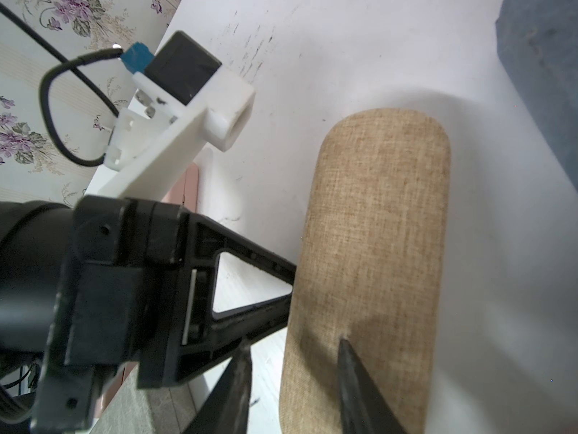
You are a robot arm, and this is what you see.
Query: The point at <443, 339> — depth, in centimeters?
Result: The point at <443, 339> sits about 11.2 centimeters away.
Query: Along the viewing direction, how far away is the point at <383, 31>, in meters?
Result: 0.162 meters from the camera.
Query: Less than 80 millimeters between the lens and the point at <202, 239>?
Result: no
